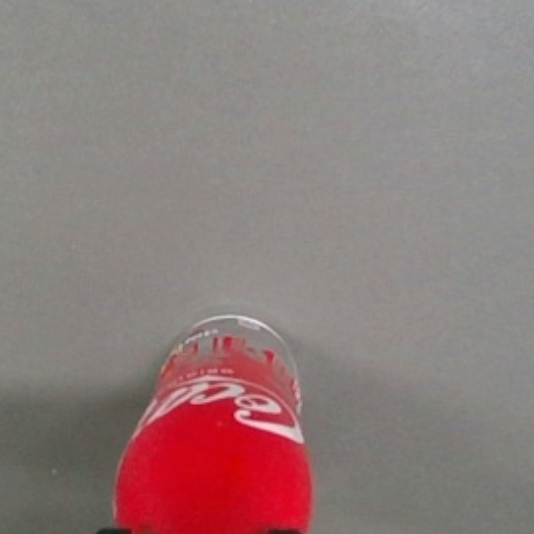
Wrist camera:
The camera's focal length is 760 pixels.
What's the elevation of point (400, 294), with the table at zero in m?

0.000

